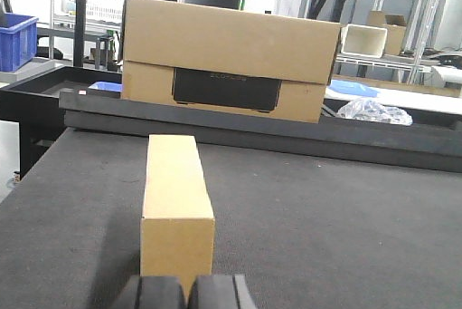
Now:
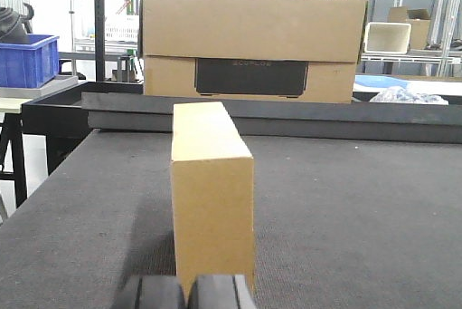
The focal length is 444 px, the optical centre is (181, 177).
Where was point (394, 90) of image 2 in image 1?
[363, 100]
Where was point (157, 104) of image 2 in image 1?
[134, 109]
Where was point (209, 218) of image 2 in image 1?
[173, 267]
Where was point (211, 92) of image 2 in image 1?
[187, 101]
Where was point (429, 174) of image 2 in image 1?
[381, 200]
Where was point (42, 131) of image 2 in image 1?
[15, 118]
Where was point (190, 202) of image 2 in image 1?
[157, 253]
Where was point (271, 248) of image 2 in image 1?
[229, 273]
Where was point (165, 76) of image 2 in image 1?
[144, 82]
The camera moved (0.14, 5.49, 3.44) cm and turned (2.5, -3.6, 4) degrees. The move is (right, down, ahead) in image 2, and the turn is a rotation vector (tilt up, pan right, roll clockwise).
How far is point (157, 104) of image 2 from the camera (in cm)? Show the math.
Same point in image 1: (134, 109)
Lens distortion: small
With the camera's turn undone = (134, 109) rotated by (-2.5, 3.6, -4) degrees = (158, 131)
Parallax in y = 131 − 104 = 27 px
Pixels from centre = 131 − 177 = -46 px
Depth = (focal length × move down − pixels from centre × move ahead) ÷ parallax = (444 × 5.49 − (-46) × 3.44) ÷ 27 = (2437.56 − (-158.24)) ÷ 27 = 2595.8 ÷ 27 = 96.1 cm
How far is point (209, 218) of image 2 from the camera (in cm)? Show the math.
Same point in image 1: (173, 267)
Lens distortion: small
With the camera's turn undone = (173, 267) rotated by (-2.5, 3.6, -4) degrees = (208, 287)
Parallax in y = 287 − 218 = 69 px
Pixels from centre = 287 − 177 = 110 px
Depth = (focal length × move down − pixels from centre × move ahead) ÷ parallax = (444 × 5.49 − 110 × 3.44) ÷ 69 = (2437.56 − 378.4) ÷ 69 = 2059.16 ÷ 69 = 29.8 cm
